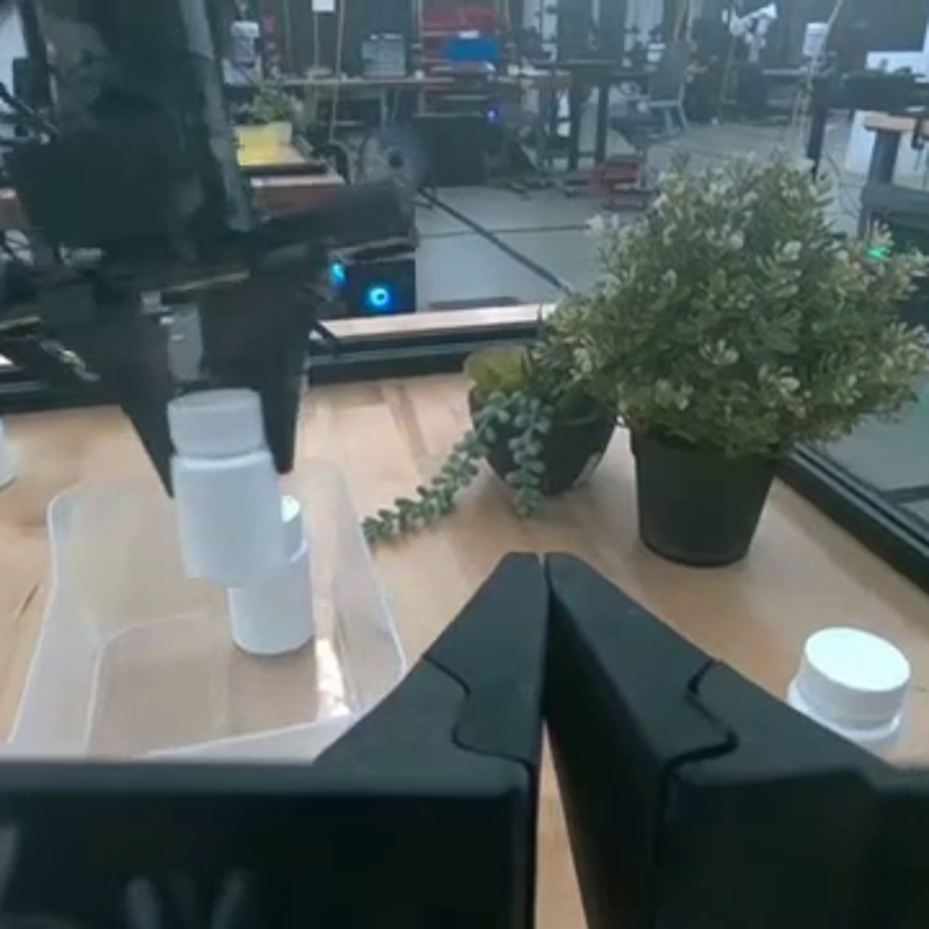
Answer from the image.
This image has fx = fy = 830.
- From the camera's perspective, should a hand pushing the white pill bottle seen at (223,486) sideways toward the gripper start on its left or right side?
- left
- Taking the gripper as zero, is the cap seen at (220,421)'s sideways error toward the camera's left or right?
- left
